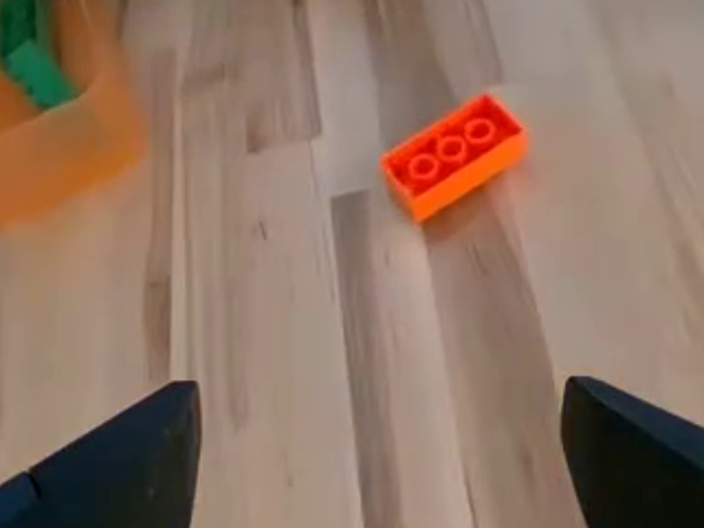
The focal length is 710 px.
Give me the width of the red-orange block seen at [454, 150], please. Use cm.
3.7 cm
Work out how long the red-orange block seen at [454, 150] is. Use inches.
2.7 in
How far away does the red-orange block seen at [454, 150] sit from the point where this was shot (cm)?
34.1 cm
